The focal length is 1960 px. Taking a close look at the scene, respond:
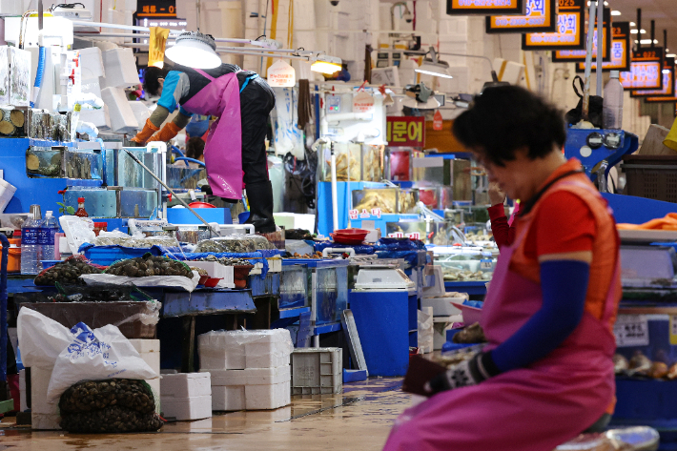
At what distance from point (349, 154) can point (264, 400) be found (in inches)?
865

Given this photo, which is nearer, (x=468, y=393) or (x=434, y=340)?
(x=468, y=393)

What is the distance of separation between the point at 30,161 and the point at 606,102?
534 centimetres

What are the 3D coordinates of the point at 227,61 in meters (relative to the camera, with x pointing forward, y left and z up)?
(35.19, 1.99, 2.94)

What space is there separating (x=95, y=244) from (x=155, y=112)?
3788 millimetres

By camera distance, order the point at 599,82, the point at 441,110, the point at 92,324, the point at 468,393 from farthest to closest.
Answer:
1. the point at 441,110
2. the point at 599,82
3. the point at 92,324
4. the point at 468,393

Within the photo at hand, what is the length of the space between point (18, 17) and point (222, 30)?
17.0 metres

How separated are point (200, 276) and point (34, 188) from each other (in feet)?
12.6

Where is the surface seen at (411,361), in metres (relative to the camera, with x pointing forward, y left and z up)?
(4.97, -0.18, -0.35)

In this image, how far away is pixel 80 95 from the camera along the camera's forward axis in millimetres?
19359

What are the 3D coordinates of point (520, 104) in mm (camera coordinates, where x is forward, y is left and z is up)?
(4742, -439, 293)

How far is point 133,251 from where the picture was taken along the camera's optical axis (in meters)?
13.2

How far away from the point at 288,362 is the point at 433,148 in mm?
38857

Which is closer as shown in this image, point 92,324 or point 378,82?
point 92,324

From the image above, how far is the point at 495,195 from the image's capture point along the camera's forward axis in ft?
41.4

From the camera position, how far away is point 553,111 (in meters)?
4.82

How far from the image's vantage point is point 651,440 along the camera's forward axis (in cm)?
504

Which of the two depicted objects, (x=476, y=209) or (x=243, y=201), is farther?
(x=476, y=209)

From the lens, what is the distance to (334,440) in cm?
1080

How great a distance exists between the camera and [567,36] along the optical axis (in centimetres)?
3253

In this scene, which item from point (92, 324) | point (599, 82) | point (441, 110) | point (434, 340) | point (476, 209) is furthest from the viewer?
point (441, 110)

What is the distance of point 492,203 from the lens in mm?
13141

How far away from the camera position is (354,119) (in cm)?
3603
